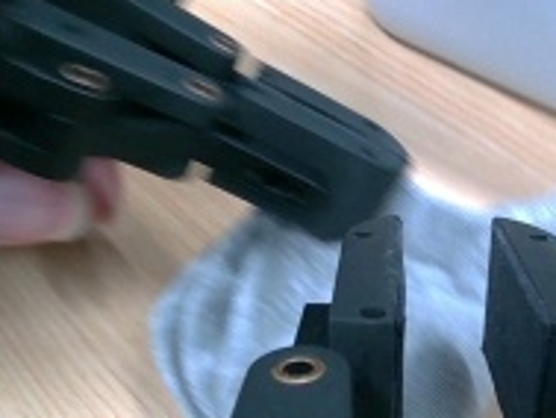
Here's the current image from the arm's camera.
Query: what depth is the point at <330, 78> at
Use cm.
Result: 23
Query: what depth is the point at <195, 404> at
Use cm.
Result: 15
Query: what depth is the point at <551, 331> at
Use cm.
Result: 7
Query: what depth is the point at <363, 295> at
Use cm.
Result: 8
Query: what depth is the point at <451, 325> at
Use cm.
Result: 14
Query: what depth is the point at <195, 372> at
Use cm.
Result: 15
